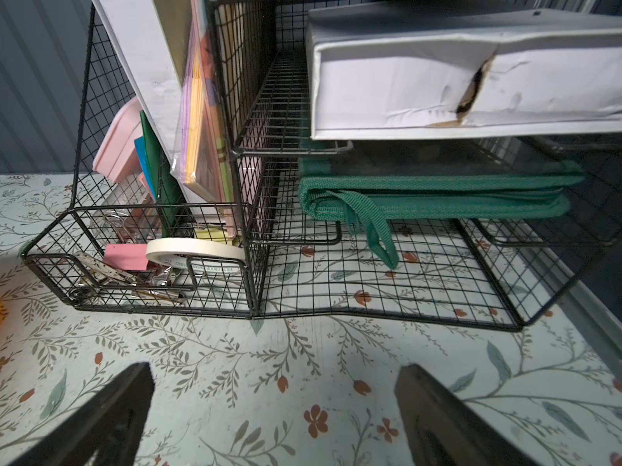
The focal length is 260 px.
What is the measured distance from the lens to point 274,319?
9.15 inches

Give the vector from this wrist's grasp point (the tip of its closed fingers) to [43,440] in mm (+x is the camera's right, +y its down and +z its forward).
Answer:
(-52, -2, -40)

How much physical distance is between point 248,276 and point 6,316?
256mm

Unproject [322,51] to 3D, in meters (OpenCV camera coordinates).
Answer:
(0.005, -0.079, 0.123)

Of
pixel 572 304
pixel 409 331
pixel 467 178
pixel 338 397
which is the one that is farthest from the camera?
pixel 572 304

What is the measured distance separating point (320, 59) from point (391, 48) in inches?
1.30

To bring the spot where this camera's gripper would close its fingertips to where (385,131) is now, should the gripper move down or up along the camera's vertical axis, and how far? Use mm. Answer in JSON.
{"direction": "up", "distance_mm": 99}

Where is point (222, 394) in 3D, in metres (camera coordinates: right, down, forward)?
(-0.066, 0.112, 0.189)

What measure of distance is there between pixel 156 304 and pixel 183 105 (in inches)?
6.70

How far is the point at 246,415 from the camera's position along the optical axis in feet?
0.594

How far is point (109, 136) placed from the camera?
0.217 metres

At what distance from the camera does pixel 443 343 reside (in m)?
0.224

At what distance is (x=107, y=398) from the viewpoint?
0.224 feet

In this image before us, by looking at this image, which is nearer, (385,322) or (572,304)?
(385,322)

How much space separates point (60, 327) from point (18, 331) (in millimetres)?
40

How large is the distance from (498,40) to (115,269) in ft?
1.038

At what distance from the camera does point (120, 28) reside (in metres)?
0.158

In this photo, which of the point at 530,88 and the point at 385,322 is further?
the point at 385,322

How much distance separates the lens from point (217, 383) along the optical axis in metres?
0.194

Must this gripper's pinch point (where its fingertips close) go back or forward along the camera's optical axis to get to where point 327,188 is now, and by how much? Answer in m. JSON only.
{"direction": "forward", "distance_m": 0.075}

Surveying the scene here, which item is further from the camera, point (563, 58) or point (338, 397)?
point (338, 397)

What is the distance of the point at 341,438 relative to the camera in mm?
177

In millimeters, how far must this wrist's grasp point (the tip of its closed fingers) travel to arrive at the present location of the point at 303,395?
115

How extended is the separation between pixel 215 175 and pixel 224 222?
56 millimetres

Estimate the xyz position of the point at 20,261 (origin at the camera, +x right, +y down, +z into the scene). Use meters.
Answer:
(-0.355, 0.034, 0.274)

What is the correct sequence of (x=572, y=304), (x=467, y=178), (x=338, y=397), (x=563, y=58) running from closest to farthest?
(x=563, y=58), (x=467, y=178), (x=338, y=397), (x=572, y=304)

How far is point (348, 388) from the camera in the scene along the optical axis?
198mm
